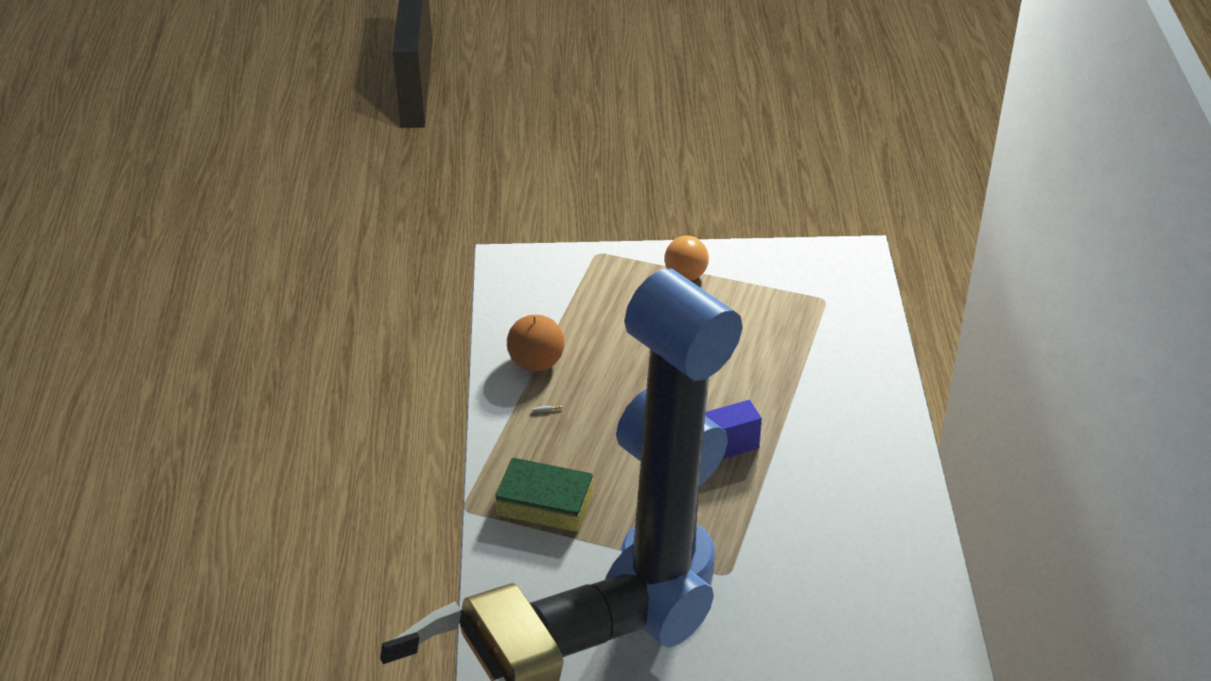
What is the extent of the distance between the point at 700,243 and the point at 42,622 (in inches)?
55.84

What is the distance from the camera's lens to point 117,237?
3591 millimetres

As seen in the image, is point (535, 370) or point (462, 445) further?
point (462, 445)

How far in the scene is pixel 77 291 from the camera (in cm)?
346.0

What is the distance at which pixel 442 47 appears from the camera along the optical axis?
13.579 ft

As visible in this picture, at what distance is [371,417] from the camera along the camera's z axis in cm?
318.5

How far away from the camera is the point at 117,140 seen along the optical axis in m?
3.855

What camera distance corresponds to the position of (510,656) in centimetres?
153.2

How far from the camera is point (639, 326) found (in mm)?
1544

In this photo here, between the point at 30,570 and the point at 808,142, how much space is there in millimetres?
1924

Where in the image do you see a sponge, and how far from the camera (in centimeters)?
(544, 494), 181.4 centimeters

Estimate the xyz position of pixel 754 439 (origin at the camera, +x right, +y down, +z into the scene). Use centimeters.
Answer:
(16.8, 11.1, 189.6)

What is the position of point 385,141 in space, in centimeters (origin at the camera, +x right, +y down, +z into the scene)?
(-50.3, -45.5, 384.8)

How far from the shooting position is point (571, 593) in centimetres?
160.3

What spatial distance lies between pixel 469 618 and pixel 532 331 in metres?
0.471

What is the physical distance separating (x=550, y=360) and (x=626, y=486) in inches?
7.75

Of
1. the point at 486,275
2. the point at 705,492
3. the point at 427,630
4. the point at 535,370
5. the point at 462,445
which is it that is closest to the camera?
the point at 427,630

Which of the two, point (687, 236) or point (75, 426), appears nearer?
point (687, 236)
